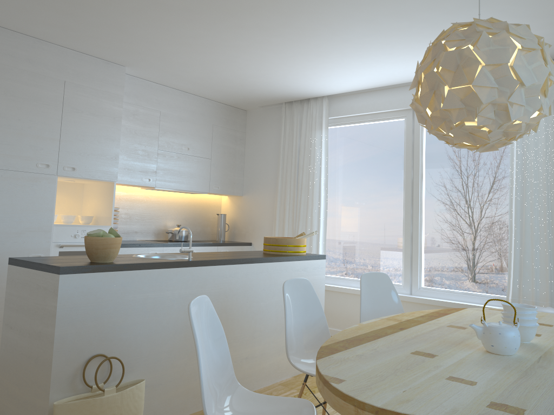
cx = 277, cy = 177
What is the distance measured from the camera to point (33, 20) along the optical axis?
3731 millimetres

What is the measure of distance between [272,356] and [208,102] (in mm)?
3322

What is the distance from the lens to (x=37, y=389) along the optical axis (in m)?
2.40

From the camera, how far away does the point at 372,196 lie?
5241mm

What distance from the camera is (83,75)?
4.41m

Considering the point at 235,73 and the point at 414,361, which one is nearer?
the point at 414,361

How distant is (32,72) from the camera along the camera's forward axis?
4.06m

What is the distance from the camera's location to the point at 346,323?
5.18m

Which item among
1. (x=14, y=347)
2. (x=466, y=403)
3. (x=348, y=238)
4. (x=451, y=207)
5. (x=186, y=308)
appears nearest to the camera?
(x=466, y=403)

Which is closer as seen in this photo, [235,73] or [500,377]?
[500,377]

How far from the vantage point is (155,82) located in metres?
5.30

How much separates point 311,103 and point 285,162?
776 mm

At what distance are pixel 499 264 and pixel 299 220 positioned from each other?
2.15 metres

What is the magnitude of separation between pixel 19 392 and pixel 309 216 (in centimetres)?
352

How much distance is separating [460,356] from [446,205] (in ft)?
10.1

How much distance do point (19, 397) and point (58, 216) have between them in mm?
2548

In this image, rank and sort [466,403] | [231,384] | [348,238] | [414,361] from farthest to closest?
[348,238], [231,384], [414,361], [466,403]

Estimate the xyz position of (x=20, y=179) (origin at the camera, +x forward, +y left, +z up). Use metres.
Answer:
(3.96, 2.12, -0.02)

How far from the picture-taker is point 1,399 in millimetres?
2626

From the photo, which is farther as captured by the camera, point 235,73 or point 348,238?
point 348,238

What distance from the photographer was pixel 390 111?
16.9 feet

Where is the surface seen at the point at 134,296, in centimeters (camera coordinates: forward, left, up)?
(270, 80, -67)

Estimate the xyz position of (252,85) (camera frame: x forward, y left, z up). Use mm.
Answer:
(5229, 269, 1008)
